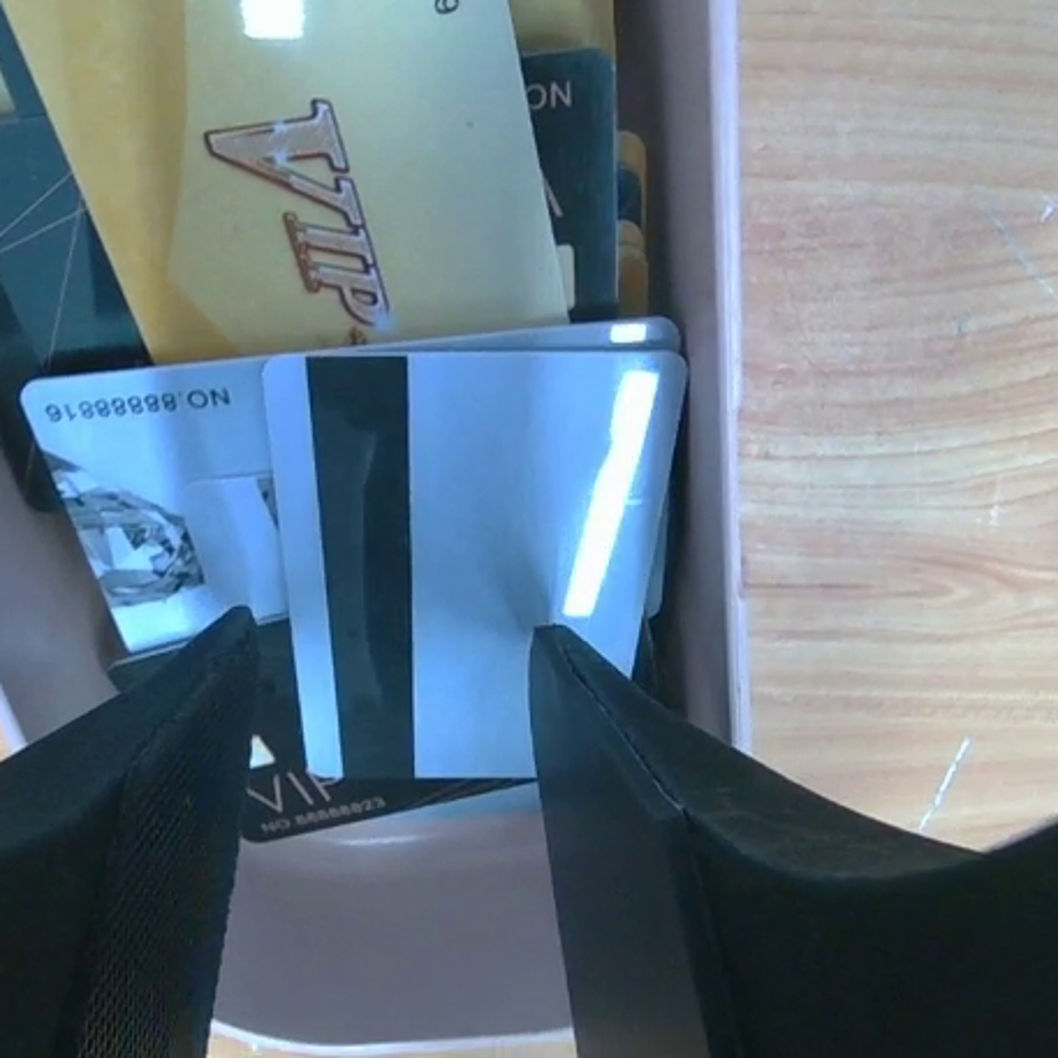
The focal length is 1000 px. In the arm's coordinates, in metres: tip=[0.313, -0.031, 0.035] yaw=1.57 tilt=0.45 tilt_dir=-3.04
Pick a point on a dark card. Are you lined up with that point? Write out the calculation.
Dark card: pixel (568, 75)
Spot straight below the gripper: (396, 630)
Error right in the image ≈ 0.019 m
Error up in the image ≈ 0.077 m
Image right, in the arm's axes = (cos(yaw), sin(yaw)) = (cos(1.57), sin(1.57)) = (0.001, 1.000)
Image up, in the arm's axes = (-sin(yaw), cos(yaw)) = (-1.000, 0.001)
Move = error right · image right + error up · image up = 0.019 · (0.001, 1.000) + 0.077 · (-1.000, 0.001) = (-0.077, 0.019) m
Target = tip + move = (0.313, -0.031) + (-0.077, 0.019) = (0.236, -0.012) m
Length of the move = √((-0.077)² + 0.019²) = 0.079 m
Lined up (within 0.02 m)? 0.079 ≥ 0.02, so no
